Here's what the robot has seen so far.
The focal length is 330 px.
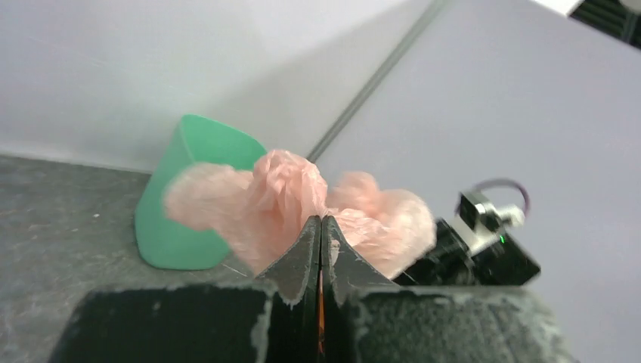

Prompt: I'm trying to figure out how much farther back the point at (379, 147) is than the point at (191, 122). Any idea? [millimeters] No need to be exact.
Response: 412

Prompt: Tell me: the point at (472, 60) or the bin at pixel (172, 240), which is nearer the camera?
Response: bin at pixel (172, 240)

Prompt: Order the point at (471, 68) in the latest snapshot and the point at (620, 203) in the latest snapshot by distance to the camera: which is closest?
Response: point at (620, 203) in the latest snapshot

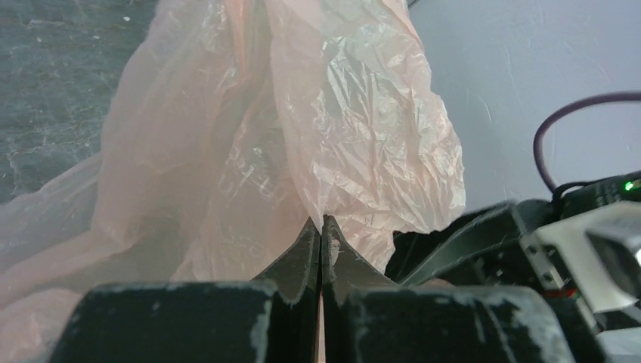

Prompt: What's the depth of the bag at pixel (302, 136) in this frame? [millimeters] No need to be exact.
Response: 133

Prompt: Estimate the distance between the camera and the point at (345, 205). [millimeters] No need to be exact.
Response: 140

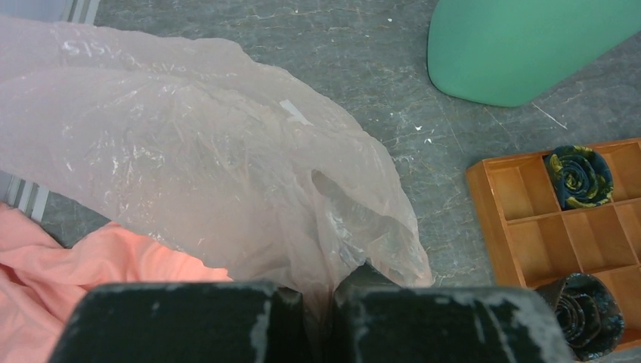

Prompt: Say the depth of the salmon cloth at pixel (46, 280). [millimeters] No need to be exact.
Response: 365

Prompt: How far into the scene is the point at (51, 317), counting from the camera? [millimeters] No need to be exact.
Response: 347

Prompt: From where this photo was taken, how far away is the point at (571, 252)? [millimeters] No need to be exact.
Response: 422

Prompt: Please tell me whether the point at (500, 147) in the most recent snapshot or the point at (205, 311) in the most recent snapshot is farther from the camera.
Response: point at (500, 147) in the most recent snapshot

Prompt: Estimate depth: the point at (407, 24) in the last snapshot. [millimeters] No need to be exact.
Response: 553

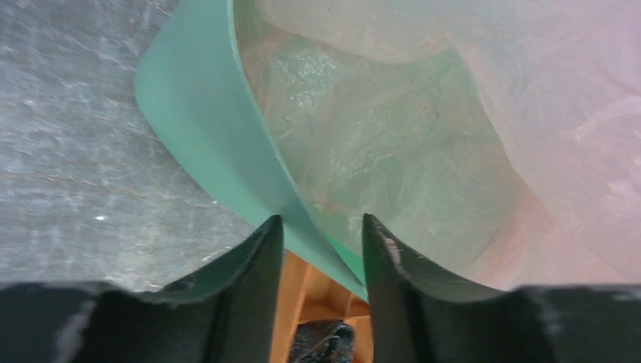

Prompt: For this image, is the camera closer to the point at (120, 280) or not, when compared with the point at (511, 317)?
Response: No

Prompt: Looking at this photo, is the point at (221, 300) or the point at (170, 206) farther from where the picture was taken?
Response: point at (170, 206)

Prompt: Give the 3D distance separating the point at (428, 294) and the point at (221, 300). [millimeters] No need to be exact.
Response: 40

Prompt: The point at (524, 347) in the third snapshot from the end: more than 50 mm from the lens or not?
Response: No

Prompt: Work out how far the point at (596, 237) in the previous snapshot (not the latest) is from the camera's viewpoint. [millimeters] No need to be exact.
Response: 473

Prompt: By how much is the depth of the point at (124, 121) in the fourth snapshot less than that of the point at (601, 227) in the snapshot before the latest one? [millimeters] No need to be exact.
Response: 171

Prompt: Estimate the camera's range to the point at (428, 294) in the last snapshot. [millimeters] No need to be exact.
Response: 63

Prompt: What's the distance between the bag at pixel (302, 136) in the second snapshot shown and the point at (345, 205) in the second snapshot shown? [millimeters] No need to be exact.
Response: 34

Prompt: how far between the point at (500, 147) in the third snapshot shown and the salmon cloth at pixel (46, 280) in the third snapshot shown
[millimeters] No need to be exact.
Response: 625

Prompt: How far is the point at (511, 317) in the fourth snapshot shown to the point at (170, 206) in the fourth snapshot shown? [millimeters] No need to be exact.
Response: 344

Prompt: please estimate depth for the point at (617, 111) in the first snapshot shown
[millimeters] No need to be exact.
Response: 723

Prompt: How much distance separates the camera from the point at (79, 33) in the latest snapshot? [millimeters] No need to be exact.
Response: 265

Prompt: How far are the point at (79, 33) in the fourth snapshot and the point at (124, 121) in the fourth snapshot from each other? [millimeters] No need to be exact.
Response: 75

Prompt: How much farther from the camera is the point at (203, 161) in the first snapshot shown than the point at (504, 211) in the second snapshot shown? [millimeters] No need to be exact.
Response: 516

